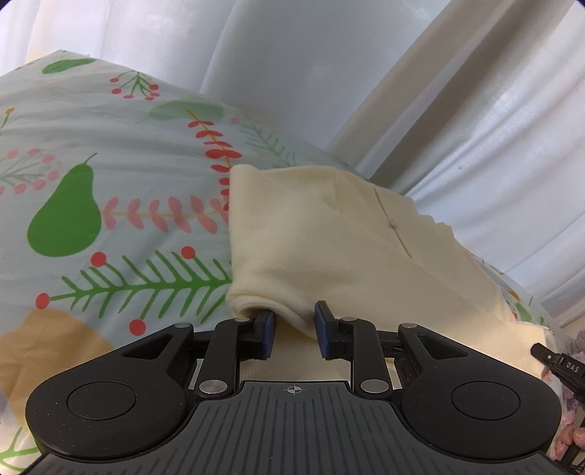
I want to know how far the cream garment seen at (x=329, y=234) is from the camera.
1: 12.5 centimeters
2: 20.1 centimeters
2
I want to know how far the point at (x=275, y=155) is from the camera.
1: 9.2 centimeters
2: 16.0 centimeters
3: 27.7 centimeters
3
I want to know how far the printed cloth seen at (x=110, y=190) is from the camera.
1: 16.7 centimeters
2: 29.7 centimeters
1
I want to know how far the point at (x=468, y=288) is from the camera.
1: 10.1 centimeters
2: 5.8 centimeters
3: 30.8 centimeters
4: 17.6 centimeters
3
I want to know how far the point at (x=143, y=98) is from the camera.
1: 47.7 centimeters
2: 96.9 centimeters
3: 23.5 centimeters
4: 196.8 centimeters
3
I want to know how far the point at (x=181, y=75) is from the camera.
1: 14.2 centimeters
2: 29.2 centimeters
2
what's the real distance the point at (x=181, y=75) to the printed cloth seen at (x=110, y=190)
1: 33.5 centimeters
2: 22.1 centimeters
2
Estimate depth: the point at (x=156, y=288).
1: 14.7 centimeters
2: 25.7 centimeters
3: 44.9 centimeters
1
